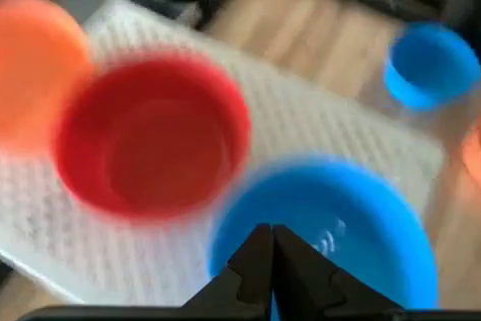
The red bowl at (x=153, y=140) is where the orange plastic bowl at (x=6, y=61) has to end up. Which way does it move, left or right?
right
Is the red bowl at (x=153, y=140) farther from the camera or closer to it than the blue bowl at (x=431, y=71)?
closer
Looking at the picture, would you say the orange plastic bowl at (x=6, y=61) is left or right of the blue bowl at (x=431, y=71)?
left
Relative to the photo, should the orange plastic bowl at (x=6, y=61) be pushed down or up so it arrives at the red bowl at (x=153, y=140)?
down
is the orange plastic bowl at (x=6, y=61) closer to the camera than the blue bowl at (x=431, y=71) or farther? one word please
closer
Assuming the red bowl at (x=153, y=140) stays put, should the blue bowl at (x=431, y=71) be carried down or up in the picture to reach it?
down
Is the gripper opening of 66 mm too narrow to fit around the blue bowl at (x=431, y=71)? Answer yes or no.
Yes
